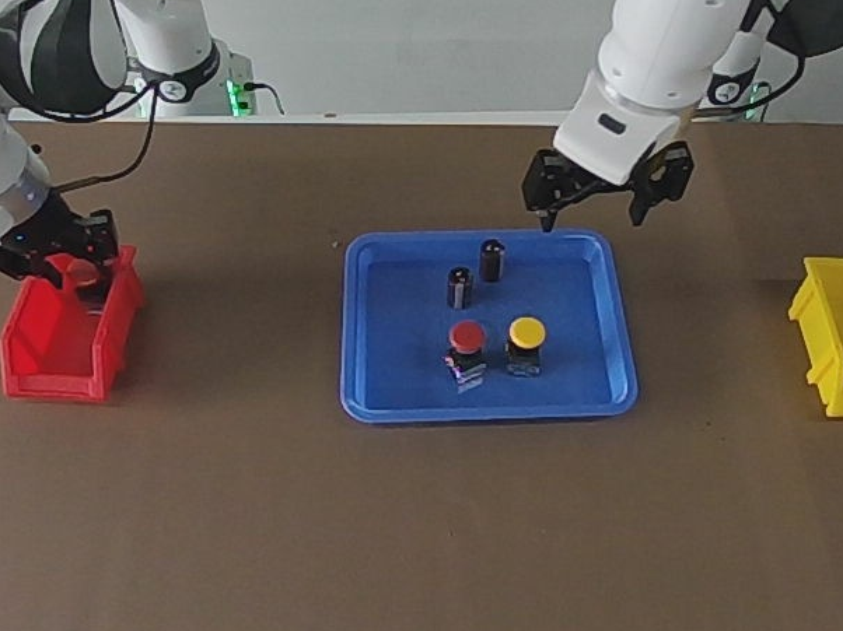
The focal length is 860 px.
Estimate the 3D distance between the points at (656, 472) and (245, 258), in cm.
56.6
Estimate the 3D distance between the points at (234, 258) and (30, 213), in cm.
31.2
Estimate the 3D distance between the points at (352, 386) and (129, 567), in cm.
29.1
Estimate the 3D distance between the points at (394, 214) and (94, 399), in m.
0.434
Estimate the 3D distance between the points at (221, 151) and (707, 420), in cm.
73.9
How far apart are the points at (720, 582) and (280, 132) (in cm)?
82.3
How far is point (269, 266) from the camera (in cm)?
109.2
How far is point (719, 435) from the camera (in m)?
0.965
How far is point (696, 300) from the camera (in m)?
1.074
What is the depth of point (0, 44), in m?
0.732
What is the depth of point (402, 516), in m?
0.903
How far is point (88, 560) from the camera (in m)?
0.871
